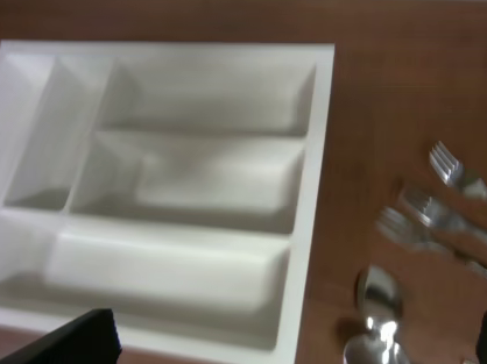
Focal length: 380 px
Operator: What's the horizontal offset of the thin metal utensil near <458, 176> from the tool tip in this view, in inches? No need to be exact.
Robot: 7in to the right.
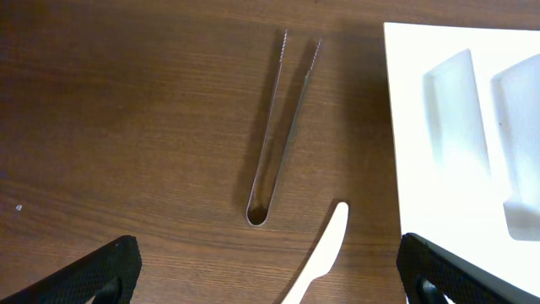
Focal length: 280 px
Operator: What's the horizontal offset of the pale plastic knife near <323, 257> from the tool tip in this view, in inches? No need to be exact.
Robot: 2in to the right.
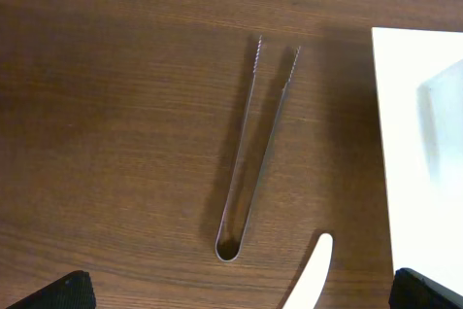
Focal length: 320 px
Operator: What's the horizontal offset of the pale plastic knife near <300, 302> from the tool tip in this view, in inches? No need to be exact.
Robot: 2in to the right.
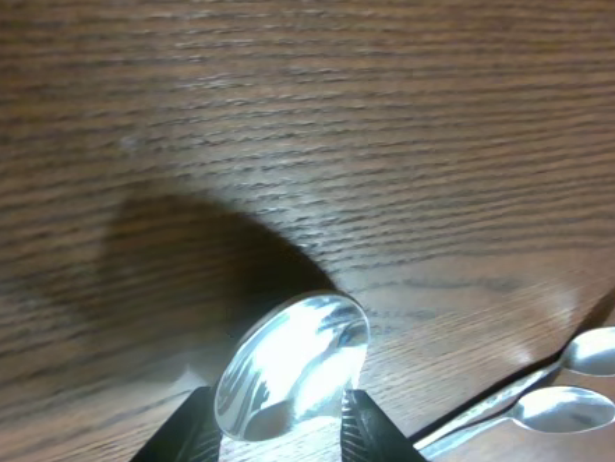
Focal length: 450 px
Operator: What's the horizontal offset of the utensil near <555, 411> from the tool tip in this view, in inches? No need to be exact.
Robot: 5in to the right.
